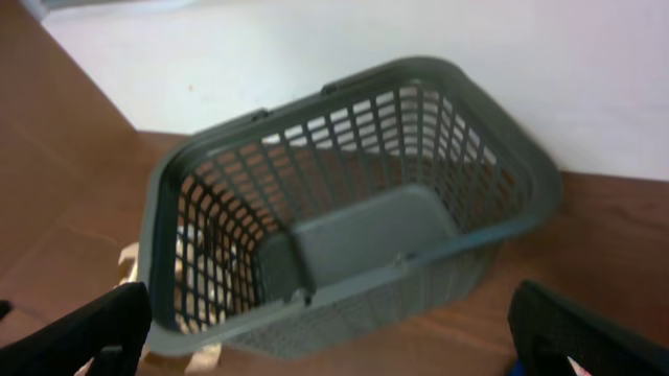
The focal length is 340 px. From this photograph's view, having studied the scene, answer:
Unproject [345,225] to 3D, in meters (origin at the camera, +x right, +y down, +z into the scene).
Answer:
(0.026, 0.072, 0.631)

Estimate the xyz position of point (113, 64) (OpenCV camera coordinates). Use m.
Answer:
(-0.551, -0.309, 0.850)

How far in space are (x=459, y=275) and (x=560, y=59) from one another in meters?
0.346

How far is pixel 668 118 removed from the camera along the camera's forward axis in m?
0.488

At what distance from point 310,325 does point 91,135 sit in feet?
3.025

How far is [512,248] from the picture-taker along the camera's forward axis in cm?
55.9

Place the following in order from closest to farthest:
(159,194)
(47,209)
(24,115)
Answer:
(159,194)
(24,115)
(47,209)

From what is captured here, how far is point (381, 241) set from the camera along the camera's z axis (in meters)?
0.592

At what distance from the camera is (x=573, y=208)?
0.576 metres

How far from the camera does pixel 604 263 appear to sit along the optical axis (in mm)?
511

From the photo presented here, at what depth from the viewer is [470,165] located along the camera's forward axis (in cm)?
45.5

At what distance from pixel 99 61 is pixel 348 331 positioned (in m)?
0.896

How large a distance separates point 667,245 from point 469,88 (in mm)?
403

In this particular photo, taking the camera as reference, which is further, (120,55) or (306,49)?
(120,55)

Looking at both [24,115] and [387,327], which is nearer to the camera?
[387,327]

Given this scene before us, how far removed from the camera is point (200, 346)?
0.292 metres

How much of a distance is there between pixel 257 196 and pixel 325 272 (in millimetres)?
174

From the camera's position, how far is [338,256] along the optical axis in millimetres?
595

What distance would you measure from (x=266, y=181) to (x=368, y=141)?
183 millimetres

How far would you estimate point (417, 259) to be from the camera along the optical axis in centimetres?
29.2

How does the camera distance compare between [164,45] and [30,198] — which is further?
[30,198]

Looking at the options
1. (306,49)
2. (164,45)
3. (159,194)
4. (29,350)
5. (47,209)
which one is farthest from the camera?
(47,209)

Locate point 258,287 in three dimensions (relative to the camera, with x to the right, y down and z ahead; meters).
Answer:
(-0.125, 0.175, 0.584)
